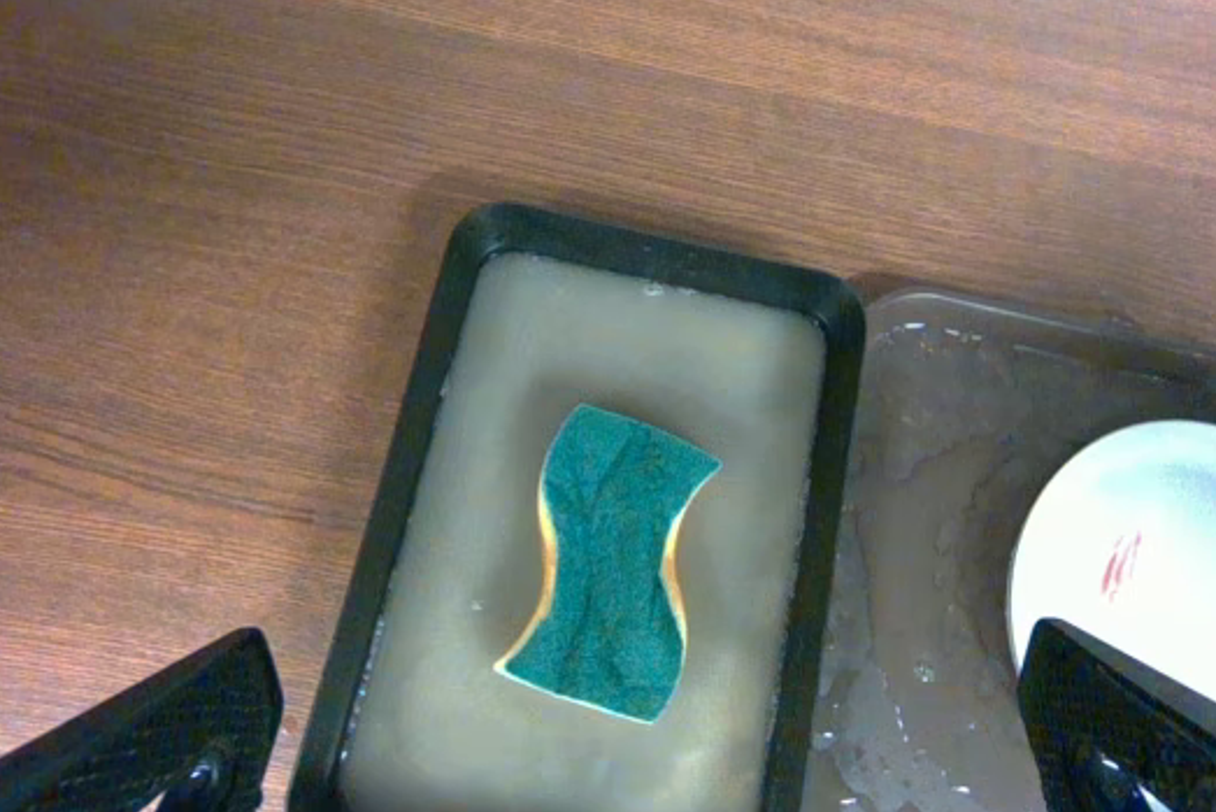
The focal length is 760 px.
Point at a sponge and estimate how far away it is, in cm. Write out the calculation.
Location: (598, 650)
Opposite edges: (581, 700), (646, 424)
Size in pixels = √((646 - 581)² + (700 - 424)²) = 284 px
True size ≈ 11.1 cm
Distance from the camera = focal length · true size / size in pixels = 760 · 11.1 / 284 = 29.7 cm
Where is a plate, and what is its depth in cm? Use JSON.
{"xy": [1198, 552], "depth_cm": 36.2}
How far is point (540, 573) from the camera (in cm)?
33.2
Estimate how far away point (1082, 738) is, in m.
0.082
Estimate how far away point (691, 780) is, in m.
0.316
